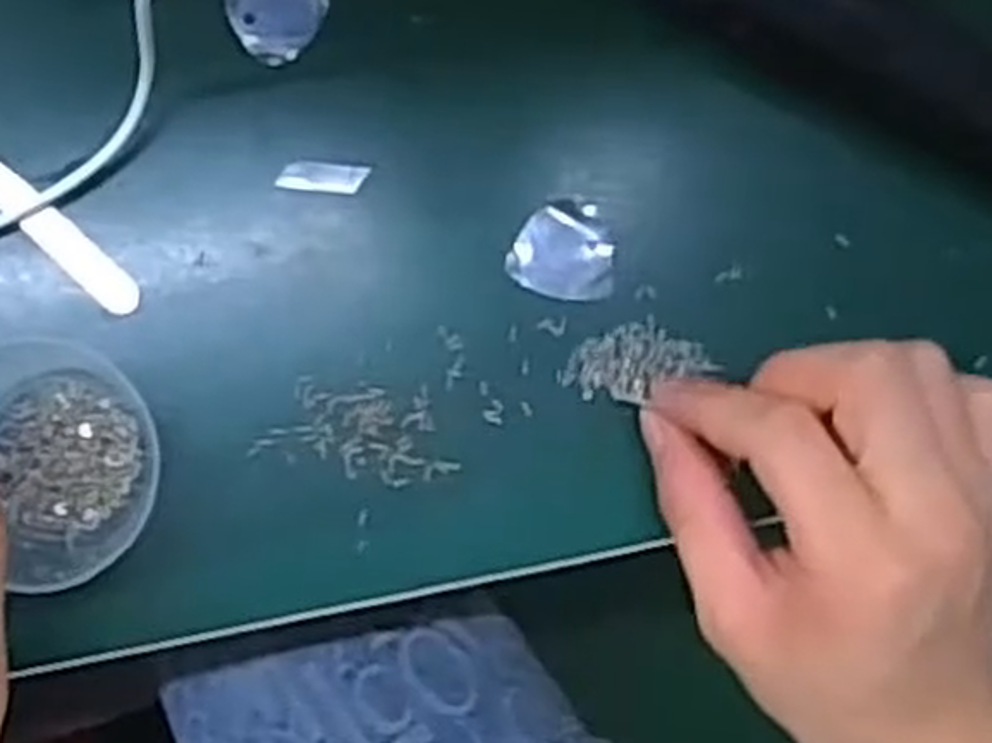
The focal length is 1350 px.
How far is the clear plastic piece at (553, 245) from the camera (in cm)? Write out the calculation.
Endpoints: (504, 256), (615, 255)
True size ≈ 3.4 cm
Size in pixels = sqrt((615 - 504)^2 + (256 - 255)^2) = 111 px
Depth = focal length * true size / size in pixels = 1350 * 3.4 / 111 = 41.4 cm
